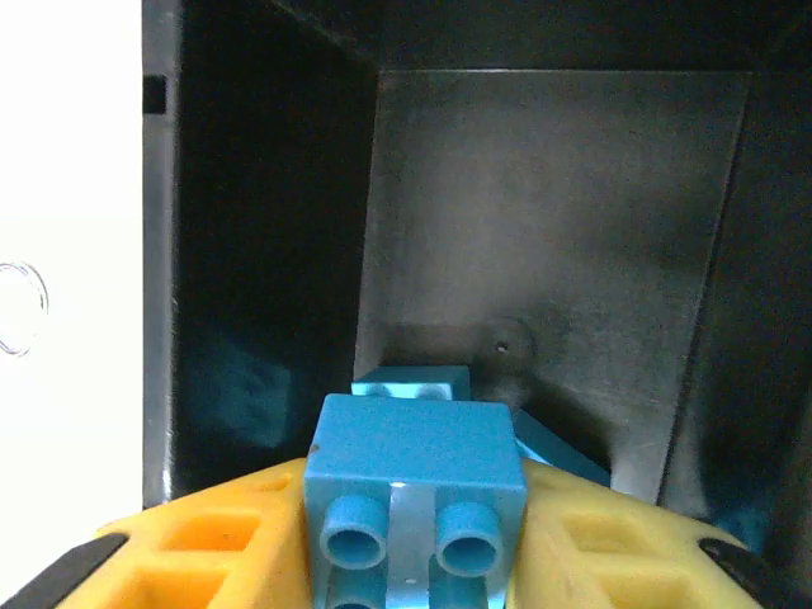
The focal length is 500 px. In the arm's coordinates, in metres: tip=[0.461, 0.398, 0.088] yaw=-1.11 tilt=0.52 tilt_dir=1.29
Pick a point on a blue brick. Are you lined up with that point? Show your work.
Blue brick: at (414, 463)
Where the gripper would land: (410, 482)
Error right in the picture ≈ 0.008 m
Error up in the picture ≈ 0.013 m
Picture right, in the arm's axes = (cos(yaw), sin(yaw)) = (cos(-1.11), sin(-1.11)) = (0.445, -0.896)
Picture up, in the arm's axes = (-sin(yaw), cos(yaw)) = (0.896, 0.445)
Move = error right × picture right + error up × picture up = 0.008 × (0.445, -0.896) + 0.013 × (0.896, 0.445) = (0.015, -0.001) m
Target = tip + move = (0.461, 0.398) + (0.015, -0.001) = (0.476, 0.397) m
Length of the move = √(0.015² + (-0.001)²) = 0.015 m
Lined up (within 0.02 m)? 0.015 < 0.02, so yes
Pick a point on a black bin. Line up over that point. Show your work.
Black bin: at (558, 216)
Where the gripper would land: (410, 482)
Error right in the picture ≈ 0.018 m
Error up in the picture ≈ 0.052 m
Picture right, in the arm's axes = (cos(yaw), sin(yaw)) = (cos(-1.11), sin(-1.11)) = (0.445, -0.896)
Picture up, in the arm's axes = (-sin(yaw), cos(yaw)) = (0.896, 0.445)
Move = error right × picture right + error up × picture up = 0.018 × (0.445, -0.896) + 0.052 × (0.896, 0.445) = (0.055, 0.007) m
Target = tip + move = (0.461, 0.398) + (0.055, 0.007) = (0.516, 0.405) m
Length of the move = √(0.055² + 0.007²) = 0.055 m
Lined up already (within 0.02 m)? 0.055 ≥ 0.02, so no
